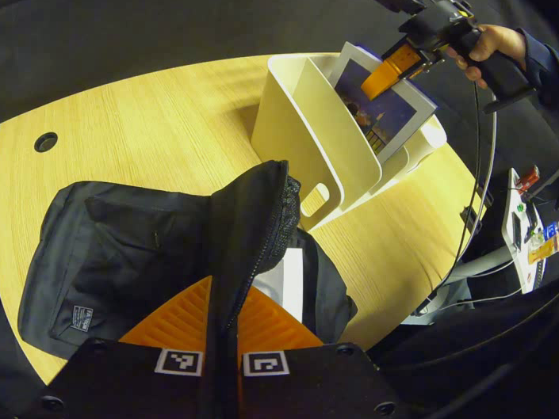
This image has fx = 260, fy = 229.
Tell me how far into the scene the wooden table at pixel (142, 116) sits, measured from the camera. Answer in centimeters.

approx. 37.7 cm

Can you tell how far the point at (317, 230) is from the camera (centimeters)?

approx. 40.4 cm

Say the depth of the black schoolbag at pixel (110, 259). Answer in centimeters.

approx. 25.6 cm

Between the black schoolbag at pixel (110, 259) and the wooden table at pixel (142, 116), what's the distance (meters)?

approx. 0.294 m

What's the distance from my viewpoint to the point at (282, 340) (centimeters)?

approx. 8.9 cm

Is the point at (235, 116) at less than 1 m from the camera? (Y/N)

Y

